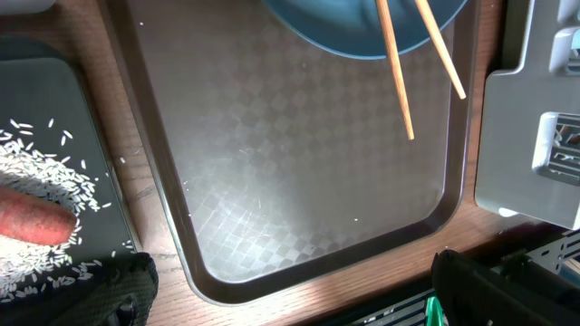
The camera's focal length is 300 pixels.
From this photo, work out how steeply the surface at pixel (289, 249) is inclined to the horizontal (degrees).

0

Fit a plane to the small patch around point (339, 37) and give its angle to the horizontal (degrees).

62

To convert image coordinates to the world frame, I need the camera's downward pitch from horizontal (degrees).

63

